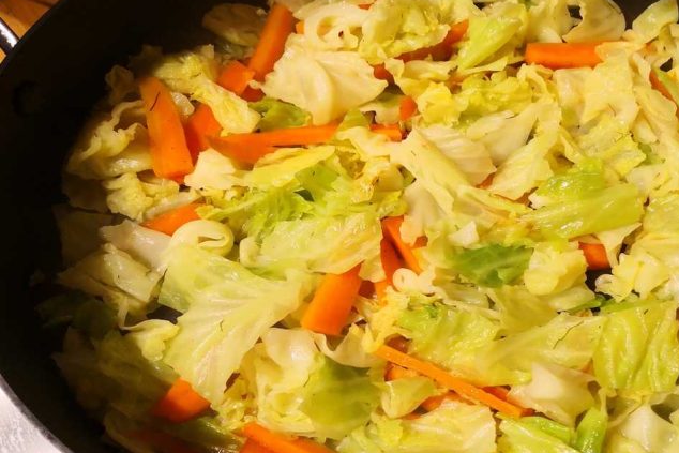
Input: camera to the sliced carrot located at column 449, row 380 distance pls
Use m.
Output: 0.455
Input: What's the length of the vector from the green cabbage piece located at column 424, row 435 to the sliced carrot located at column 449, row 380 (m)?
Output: 0.023
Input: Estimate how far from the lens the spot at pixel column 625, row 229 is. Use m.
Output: 0.490
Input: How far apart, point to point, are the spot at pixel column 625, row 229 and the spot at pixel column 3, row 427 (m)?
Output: 0.257
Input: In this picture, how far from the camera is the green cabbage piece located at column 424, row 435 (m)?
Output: 0.450
